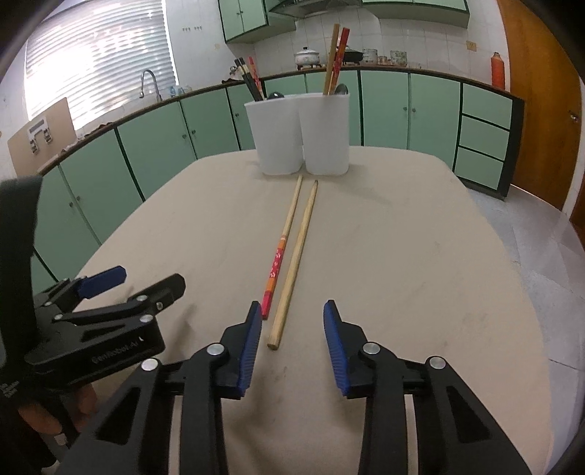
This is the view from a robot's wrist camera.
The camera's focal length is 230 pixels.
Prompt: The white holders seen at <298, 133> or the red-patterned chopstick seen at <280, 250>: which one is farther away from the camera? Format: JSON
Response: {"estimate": "white holders"}

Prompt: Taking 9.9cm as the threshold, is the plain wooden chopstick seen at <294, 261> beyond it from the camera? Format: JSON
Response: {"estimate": true}

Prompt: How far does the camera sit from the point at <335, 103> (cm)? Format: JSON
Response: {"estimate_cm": 23.6}

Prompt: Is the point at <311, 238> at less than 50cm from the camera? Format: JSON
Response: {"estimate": true}

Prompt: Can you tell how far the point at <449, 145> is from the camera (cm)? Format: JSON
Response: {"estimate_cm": 111.1}

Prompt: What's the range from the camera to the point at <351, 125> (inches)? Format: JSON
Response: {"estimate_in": 58.7}

